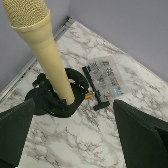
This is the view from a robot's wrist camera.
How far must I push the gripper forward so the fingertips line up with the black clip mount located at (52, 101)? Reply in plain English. The gripper's remaining advance to be level with the black clip mount located at (52, 101) is 5.4 cm.
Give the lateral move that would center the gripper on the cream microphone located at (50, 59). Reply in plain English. The lateral shift required before the jaws line up with the cream microphone located at (50, 59) is 3.6 cm to the left.
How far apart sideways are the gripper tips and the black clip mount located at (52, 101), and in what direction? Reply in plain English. Measured sideways from the fingers, the position of the black clip mount located at (52, 101) is 4.5 cm to the left.
